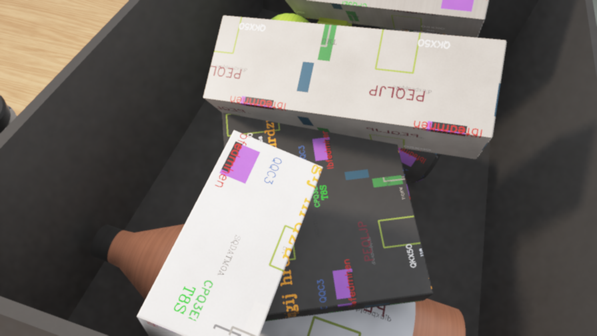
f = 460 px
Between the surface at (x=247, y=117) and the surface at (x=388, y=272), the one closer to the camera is the surface at (x=388, y=272).
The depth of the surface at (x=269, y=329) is 35 centimeters.
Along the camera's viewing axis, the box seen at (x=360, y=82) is 33 centimeters out.
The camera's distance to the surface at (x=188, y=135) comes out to 58 centimeters.
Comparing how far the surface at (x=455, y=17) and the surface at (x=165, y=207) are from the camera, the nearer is the surface at (x=455, y=17).
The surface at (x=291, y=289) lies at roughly 32 centimeters from the camera.
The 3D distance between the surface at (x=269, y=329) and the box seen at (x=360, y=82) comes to 20 centimeters.
